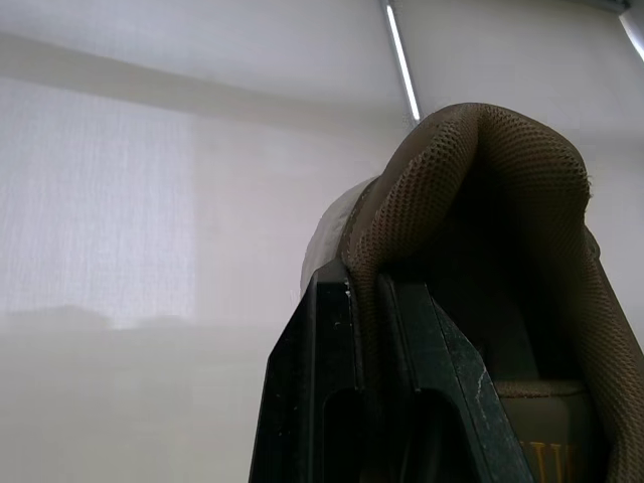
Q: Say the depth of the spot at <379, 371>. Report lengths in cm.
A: 7.1cm
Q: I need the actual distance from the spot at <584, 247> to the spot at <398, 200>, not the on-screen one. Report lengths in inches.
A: 1.9in
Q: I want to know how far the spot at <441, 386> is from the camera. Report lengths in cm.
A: 6.1cm
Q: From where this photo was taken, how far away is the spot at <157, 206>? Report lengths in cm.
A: 55.1cm
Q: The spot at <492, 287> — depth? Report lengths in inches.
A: 4.2in
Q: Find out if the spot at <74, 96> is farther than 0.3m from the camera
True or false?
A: true
